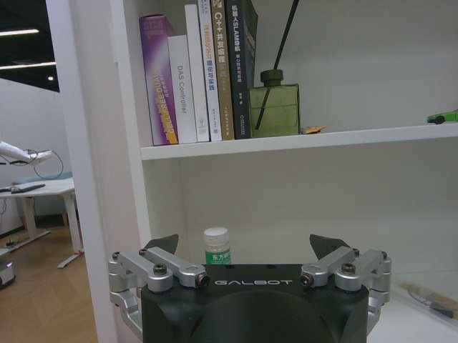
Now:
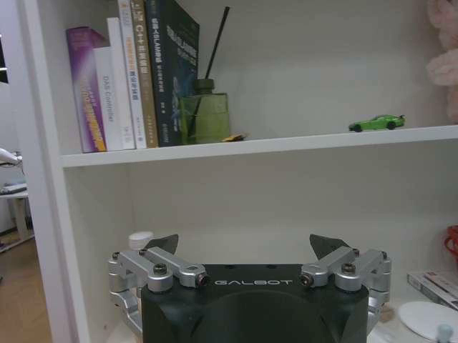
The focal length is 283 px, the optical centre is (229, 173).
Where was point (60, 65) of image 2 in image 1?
[137, 53]
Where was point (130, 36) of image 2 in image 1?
[208, 23]
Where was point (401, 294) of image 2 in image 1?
out of view
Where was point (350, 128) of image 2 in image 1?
[429, 120]
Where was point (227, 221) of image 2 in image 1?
[281, 217]
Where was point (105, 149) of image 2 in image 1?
[177, 142]
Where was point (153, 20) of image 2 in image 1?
[233, 7]
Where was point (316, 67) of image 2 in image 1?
[375, 59]
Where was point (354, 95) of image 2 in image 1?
[414, 88]
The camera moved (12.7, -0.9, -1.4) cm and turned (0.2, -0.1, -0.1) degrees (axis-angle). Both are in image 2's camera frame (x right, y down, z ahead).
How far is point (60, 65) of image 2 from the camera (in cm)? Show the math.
In image 1: (137, 53)
Lens distortion: small
Without the rotation = (137, 53) rotated by (-0.2, 0.1, 0.1) degrees = (138, 54)
Shift in x = 138 − 60 = 78 px
Pixels from centre = 138 − 229 = -91 px
Depth = (focal length × move right − pixels from centre × move ahead) / shift = (283 × 12.7 − (-91) × (-1.4)) / 78 = (3594.1 − 127.4) / 78 = 3466.7 / 78 = 44.4 cm
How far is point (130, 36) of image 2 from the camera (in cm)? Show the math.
In image 1: (208, 23)
Lens distortion: small
Without the rotation = (208, 23) rotated by (-0.2, 0.1, 0.1) degrees = (209, 24)
Shift in x = 209 − 130 = 79 px
Pixels from centre = 209 − 229 = -20 px
Depth = (focal length × move right − pixels from centre × move ahead) / shift = (283 × 12.7 − (-20) × (-1.4)) / 79 = (3594.1 − 28) / 79 = 3566.1 / 79 = 45.1 cm
